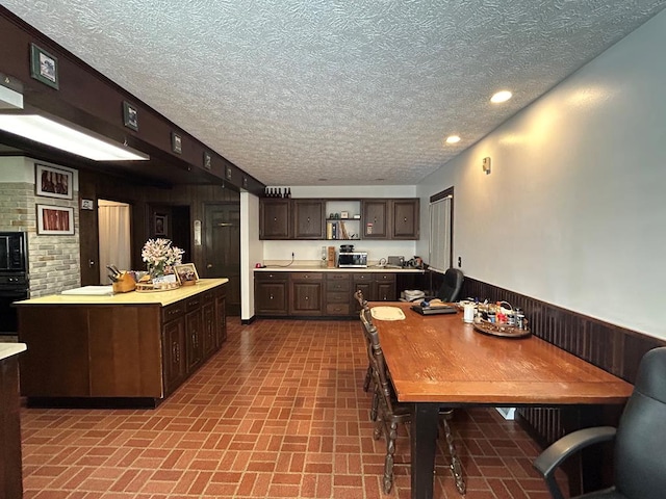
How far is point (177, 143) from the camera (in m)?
2.840
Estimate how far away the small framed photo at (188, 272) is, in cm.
372.1
